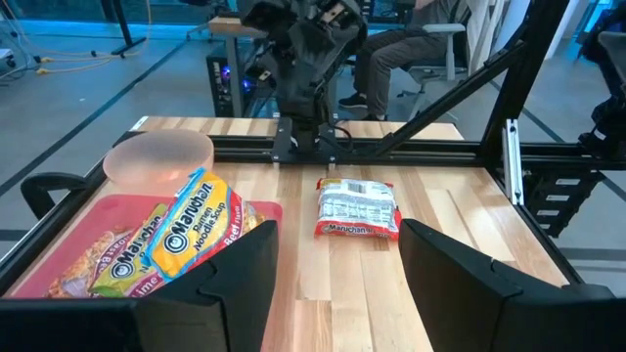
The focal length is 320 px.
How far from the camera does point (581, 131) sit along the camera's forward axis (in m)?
2.48

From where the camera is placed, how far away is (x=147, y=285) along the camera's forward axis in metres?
0.34

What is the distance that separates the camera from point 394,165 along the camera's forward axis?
626 mm

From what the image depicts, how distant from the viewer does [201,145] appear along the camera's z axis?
0.56 metres

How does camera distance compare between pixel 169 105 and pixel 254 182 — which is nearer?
pixel 254 182

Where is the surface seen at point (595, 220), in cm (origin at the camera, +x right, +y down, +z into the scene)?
(155.1, 22.8, 173.5)

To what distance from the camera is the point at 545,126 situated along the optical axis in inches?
99.75

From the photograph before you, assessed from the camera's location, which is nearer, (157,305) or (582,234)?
(157,305)

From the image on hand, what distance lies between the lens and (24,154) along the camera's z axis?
211.2 cm

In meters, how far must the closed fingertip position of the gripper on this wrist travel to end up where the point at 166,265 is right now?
0.26

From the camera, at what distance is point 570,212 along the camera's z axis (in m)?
0.67

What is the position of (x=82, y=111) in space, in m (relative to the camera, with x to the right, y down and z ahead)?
(-1.942, -0.563, 2.622)

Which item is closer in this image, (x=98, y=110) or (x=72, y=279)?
(x=72, y=279)

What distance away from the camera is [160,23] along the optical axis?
4269mm

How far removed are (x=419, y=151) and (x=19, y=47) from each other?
4918mm

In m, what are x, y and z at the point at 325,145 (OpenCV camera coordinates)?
(0.020, -0.067, 0.626)

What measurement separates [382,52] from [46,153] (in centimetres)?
234.0

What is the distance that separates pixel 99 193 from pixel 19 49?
4585 mm

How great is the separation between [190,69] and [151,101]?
0.81m

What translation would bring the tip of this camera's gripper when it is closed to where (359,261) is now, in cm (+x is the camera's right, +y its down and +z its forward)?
(5.2, 9.5, 32.9)

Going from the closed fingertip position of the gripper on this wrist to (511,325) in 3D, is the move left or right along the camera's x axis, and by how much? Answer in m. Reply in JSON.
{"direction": "right", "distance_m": 0.025}

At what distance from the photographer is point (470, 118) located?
2554 mm

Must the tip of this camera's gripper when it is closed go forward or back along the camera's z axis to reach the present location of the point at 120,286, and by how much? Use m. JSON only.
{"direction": "forward", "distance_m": 0.219}

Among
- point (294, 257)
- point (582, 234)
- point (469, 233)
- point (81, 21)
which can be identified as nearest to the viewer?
point (294, 257)

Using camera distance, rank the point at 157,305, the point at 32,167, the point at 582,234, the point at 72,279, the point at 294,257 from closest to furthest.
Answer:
the point at 157,305
the point at 72,279
the point at 294,257
the point at 582,234
the point at 32,167

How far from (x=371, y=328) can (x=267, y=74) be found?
360 mm

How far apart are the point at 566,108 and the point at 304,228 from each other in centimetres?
335.5
